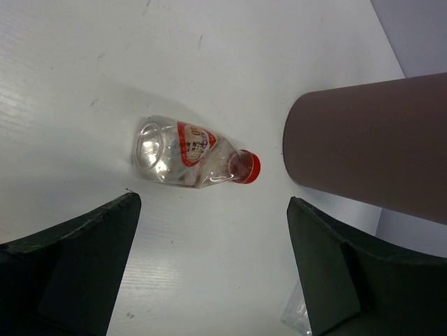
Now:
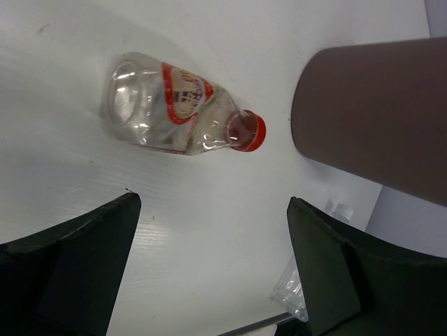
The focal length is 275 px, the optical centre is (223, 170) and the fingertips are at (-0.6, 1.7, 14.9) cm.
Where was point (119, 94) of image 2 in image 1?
[144, 146]
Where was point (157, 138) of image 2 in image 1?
[173, 177]
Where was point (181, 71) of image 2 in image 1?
[191, 127]
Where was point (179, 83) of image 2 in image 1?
[190, 136]
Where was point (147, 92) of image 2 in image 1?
[167, 144]
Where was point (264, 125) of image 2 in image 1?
[258, 161]
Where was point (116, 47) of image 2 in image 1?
[142, 111]
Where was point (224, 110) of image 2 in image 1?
[225, 152]
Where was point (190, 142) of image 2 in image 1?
[198, 178]
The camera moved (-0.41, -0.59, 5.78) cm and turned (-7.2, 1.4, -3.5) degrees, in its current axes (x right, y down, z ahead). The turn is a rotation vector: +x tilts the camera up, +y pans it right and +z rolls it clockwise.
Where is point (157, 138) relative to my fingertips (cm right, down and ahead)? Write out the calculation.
Match in image 1: (173, 177)
Lens distortion: small, but the parallax is too slight for a reliable depth
Depth by eye ~ 18.6 cm
Right of the camera = (x - centre x) * depth / focal length = (157 - 223) * 18.6 / 275 = -4.5 cm
Down from the camera = (y - centre y) * depth / focal length = (138 - 170) * 18.6 / 275 = -2.2 cm
From the fingertips = (right, down, depth) - fingertips = (-4.5, -2.2, 18.6) - (-0.6, 1.7, 14.9) = (-3.9, -3.9, 3.7) cm
Between the fingers? no
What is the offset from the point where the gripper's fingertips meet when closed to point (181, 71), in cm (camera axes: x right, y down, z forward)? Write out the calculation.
Match in image 1: (191, 127)
Lens distortion: small, but the parallax is too slight for a reliable depth
Depth by eye ~ 18.1 cm
Right of the camera = (x - centre x) * depth / focal length = (181 - 223) * 18.1 / 275 = -2.8 cm
Down from the camera = (y - centre y) * depth / focal length = (71 - 170) * 18.1 / 275 = -6.5 cm
From the fingertips = (right, down, depth) - fingertips = (-2.8, -6.5, 18.1) - (-0.6, 1.7, 14.9) = (-2.2, -8.2, 3.2) cm
Between the fingers? no
